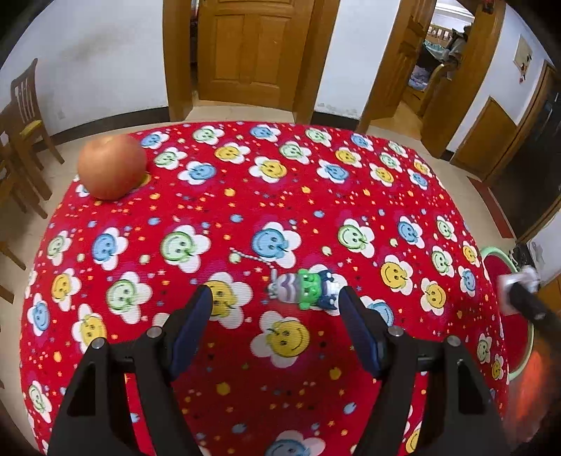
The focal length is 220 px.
the apple seen at (112, 166) camera distance:
0.147 metres.
farther item, point (346, 147) vs the toy keychain seen at (303, 287):
Point (346, 147).
distant one of point (146, 274), point (164, 64):
Point (164, 64).
point (313, 378) vs point (190, 85) nearer:
Point (313, 378).
spatial distance point (346, 147) to the toy keychain seen at (303, 287):
0.213 metres.
